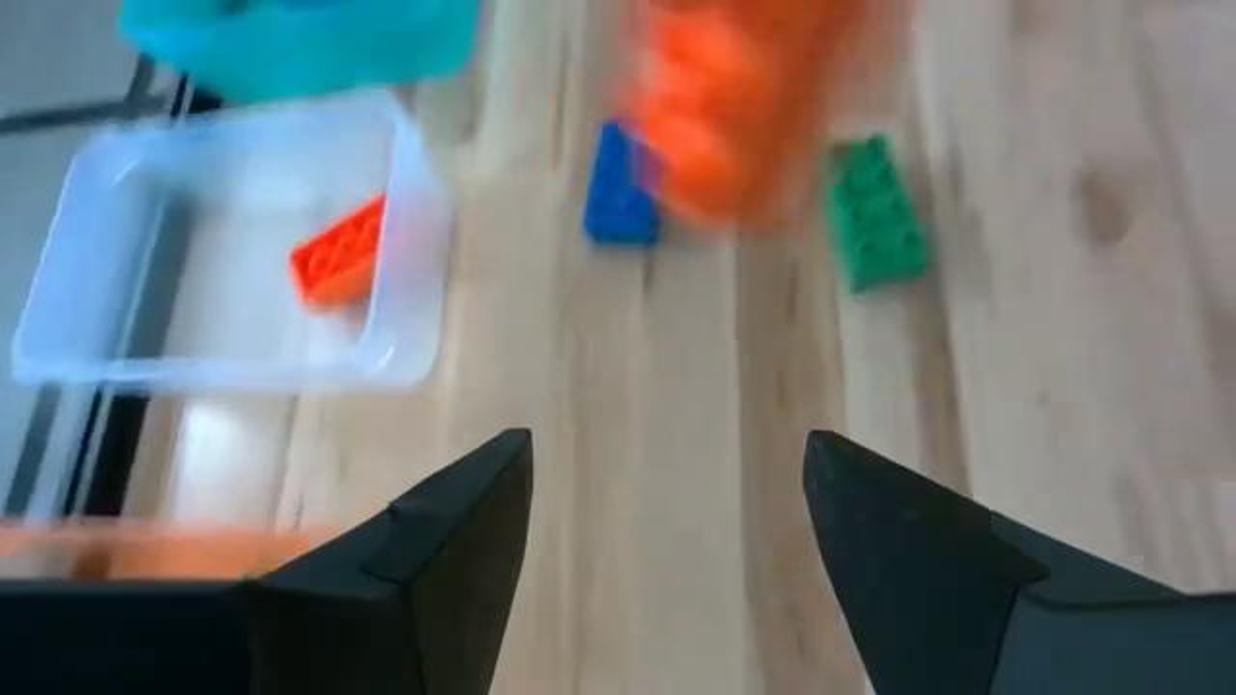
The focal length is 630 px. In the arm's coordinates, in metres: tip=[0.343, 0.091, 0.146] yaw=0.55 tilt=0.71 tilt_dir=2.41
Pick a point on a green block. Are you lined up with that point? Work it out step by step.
Green block: pixel (877, 230)
Going straight down, the gripper lands at: (744, 520)
Error right in the image: about 0.063 m
Error up in the image: about 0.111 m
Image right, in the arm's axes = (cos(yaw), sin(yaw)) = (cos(0.55), sin(0.55)) = (0.853, 0.523)
Image up, in the arm's axes = (-sin(yaw), cos(yaw)) = (-0.523, 0.853)
Move = error right * image right + error up * image up = 0.063 * (0.853, 0.523) + 0.111 * (-0.523, 0.853) = (-0.004, 0.128) m
Goal = tip + move = (0.343, 0.091) + (-0.004, 0.128) = (0.339, 0.219) m
Length of the move = sqrt((-0.004)^2 + 0.128^2) = 0.128 m
Lined up (within 0.02 m)? 0.128 >= 0.02, so no
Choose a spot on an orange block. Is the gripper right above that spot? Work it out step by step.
Orange block: pixel (333, 261)
Going straight down, the gripper lands at: (744, 520)
Error right in the image: about -0.190 m
Error up in the image: about 0.127 m
Image right, in the arm's axes = (cos(yaw), sin(yaw)) = (cos(0.55), sin(0.55)) = (0.853, 0.523)
Image up, in the arm's axes = (-sin(yaw), cos(yaw)) = (-0.523, 0.853)
Move = error right * image right + error up * image up = -0.190 * (0.853, 0.523) + 0.127 * (-0.523, 0.853) = (-0.228, 0.009) m
Goal = tip + move = (0.343, 0.091) + (-0.228, 0.009) = (0.115, 0.100) m
Length of the move = sqrt((-0.228)^2 + 0.009^2) = 0.228 m
Lined up (within 0.02 m)? 0.228 >= 0.02, so no
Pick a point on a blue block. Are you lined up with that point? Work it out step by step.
Blue block: pixel (620, 211)
Going straight down, the gripper lands at: (744, 520)
Error right in the image: about -0.044 m
Error up in the image: about 0.135 m
Image right, in the arm's axes = (cos(yaw), sin(yaw)) = (cos(0.55), sin(0.55)) = (0.853, 0.523)
Image up, in the arm's axes = (-sin(yaw), cos(yaw)) = (-0.523, 0.853)
Move = error right * image right + error up * image up = -0.044 * (0.853, 0.523) + 0.135 * (-0.523, 0.853) = (-0.108, 0.092) m
Goal = tip + move = (0.343, 0.091) + (-0.108, 0.092) = (0.235, 0.183) m
Length of the move = sqrt((-0.108)^2 + 0.092^2) = 0.142 m
Lined up (within 0.02 m)? 0.142 >= 0.02, so no
